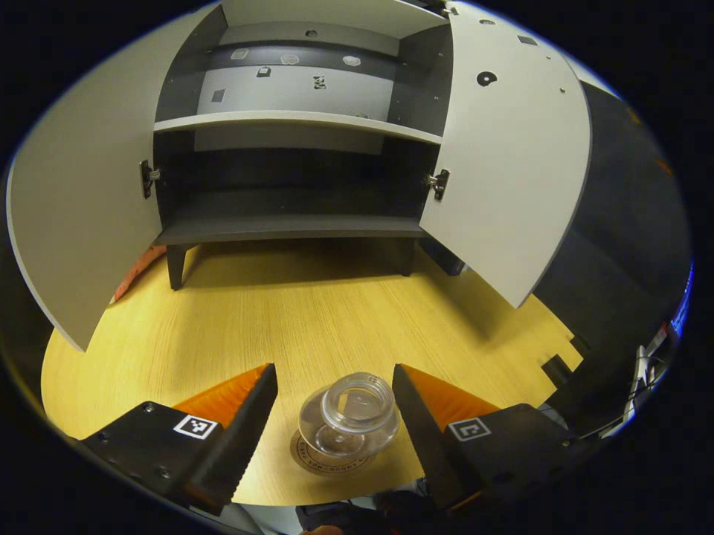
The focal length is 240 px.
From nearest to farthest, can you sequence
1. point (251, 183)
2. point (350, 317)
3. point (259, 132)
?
point (350, 317) < point (259, 132) < point (251, 183)

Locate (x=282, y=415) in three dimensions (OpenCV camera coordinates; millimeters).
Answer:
(-81, 192, 211)

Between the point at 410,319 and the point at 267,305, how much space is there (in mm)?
234

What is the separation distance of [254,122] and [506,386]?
0.585 metres

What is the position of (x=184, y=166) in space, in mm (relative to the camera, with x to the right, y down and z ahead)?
(-357, -247, 361)

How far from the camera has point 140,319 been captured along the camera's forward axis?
266 millimetres

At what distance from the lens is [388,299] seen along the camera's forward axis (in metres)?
0.413

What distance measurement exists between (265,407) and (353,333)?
236mm

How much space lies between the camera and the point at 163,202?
10.49 inches

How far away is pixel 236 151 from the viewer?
0.442 metres

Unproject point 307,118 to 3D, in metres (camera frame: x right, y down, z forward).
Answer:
(-0.060, -0.222, 0.249)

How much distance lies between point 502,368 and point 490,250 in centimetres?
22.0

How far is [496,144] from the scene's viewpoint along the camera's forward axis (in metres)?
0.227

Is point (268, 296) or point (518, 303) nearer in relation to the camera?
point (518, 303)

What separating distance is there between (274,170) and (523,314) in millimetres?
685

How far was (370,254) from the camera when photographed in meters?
0.530

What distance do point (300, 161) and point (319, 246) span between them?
24.3cm

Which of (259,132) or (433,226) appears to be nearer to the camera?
(433,226)

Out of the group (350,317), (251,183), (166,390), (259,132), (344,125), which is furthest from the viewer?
(251,183)

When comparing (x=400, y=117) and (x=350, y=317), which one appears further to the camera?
(x=400, y=117)

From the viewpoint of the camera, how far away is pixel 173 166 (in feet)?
0.945

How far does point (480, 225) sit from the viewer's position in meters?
0.279

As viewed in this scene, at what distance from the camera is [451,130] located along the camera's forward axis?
0.292m
